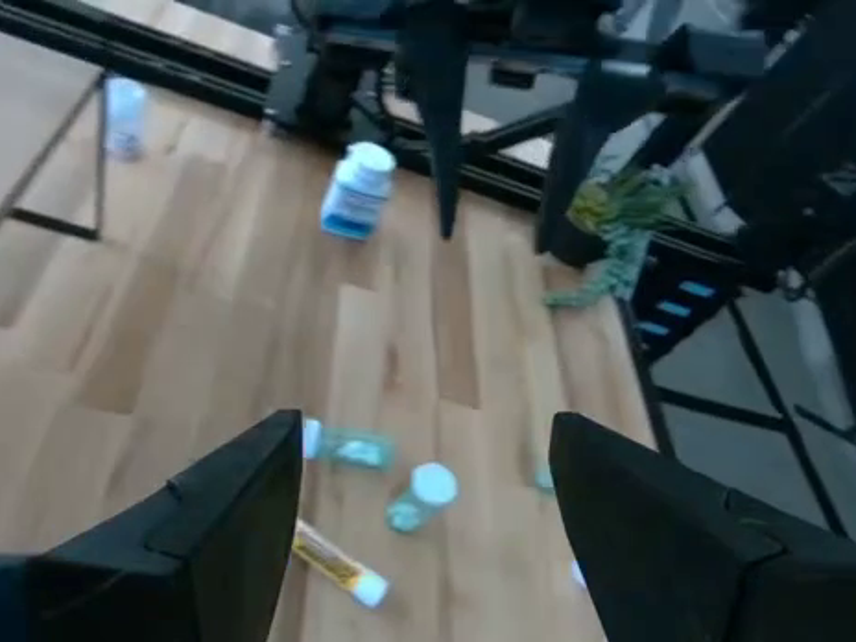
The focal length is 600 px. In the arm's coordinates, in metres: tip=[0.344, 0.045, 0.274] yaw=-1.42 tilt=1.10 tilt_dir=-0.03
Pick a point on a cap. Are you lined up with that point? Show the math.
Cap: pixel (436, 486)
Going straight down, the gripper lands: below the image
Offset right in the image: about 0.104 m
Offset up in the image: about 0.119 m
Image right, in the arm's axes = (cos(yaw), sin(yaw)) = (cos(-1.42), sin(-1.42)) = (0.150, -0.989)
Image up, in the arm's axes = (-sin(yaw), cos(yaw)) = (0.989, 0.150)
Move = offset right * image right + offset up * image up = 0.104 * (0.150, -0.989) + 0.119 * (0.989, 0.150) = (0.133, -0.085) m
New position = tip + move = (0.344, 0.045) + (0.133, -0.085) = (0.477, -0.040) m
Distance to move = sqrt(0.133^2 + (-0.085)^2) = 0.158 m
Lined up (within 0.02 m)? 0.158 >= 0.02, so no
